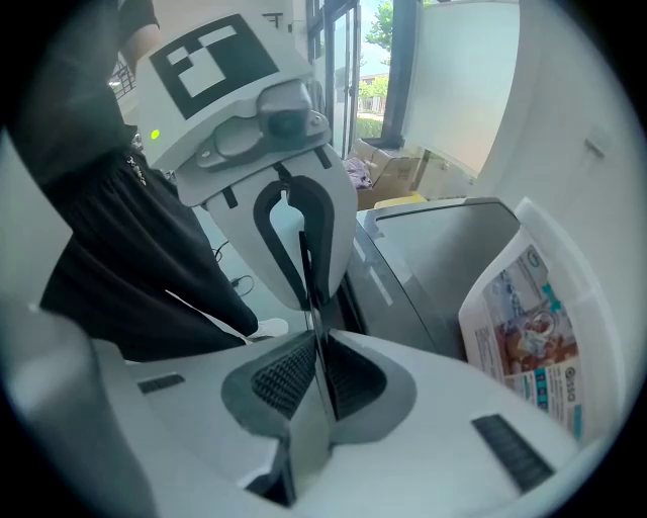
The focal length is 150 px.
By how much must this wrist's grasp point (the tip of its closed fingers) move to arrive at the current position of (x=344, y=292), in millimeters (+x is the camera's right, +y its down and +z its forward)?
(24, -22, 20)

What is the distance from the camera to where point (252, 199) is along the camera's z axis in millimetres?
101

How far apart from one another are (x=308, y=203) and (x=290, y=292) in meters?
0.072

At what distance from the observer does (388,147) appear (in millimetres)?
923

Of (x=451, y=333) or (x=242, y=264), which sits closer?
(x=451, y=333)

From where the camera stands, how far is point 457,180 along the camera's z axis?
94.5 cm

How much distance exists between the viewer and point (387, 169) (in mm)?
841

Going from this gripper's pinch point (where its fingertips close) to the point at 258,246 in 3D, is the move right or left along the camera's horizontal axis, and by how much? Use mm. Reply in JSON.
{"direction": "left", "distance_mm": 41}

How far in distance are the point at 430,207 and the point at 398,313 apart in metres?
0.176

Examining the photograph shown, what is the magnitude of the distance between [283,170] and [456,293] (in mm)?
181

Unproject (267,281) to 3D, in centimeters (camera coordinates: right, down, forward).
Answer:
(-4.3, 1.9, 11.0)

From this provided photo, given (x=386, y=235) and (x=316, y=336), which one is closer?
(x=316, y=336)

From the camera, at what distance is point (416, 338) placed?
0.305 ft

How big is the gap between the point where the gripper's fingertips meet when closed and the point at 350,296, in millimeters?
37

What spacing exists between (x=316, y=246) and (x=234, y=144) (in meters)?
0.095

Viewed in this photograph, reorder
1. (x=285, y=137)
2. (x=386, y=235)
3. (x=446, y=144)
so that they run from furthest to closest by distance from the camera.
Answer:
(x=446, y=144), (x=386, y=235), (x=285, y=137)

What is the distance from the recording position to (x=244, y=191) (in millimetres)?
99

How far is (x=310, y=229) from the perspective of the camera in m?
0.128

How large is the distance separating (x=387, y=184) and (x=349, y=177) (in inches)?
39.26

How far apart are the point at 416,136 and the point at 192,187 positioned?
158.4 cm

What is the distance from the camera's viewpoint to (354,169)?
961 millimetres

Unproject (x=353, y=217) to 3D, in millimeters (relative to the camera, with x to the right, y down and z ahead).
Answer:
(23, -31, 117)

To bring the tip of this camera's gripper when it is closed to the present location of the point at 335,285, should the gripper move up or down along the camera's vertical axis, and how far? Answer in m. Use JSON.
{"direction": "up", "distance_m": 0.030}

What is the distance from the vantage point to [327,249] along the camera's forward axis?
11.6cm

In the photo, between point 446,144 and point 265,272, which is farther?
point 446,144

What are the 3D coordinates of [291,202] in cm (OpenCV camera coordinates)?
(-2.8, -4.7, 12.6)

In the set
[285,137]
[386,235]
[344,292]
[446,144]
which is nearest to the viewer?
[285,137]
